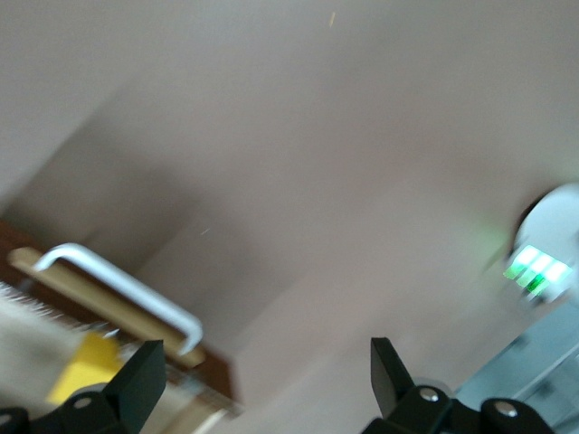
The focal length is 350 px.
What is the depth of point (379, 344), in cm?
14.1
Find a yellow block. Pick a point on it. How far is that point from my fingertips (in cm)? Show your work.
Where the fingertips would meet: at (268, 345), depth ≈ 16.4 cm
Yellow block: at (95, 363), depth ≈ 33.1 cm
Forward = object depth − fingertip depth = 33.1 − 16.4 = 16.7 cm
Right of the fingertips ≈ -17.6 cm
Down from the fingertips ≈ 7.9 cm
Straight-line distance = √(forward² + right² + down²) = √(16.7² + (-17.6)² + 7.9²) = 25.5 cm
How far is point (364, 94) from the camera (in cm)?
46.5
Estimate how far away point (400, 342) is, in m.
0.655
